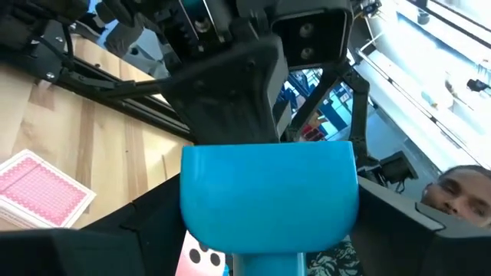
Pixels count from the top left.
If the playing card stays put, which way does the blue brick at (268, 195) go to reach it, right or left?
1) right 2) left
2) left
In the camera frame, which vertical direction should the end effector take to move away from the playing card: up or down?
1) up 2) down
1) up
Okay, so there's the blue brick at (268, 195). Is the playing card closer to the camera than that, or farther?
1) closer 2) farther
2) farther
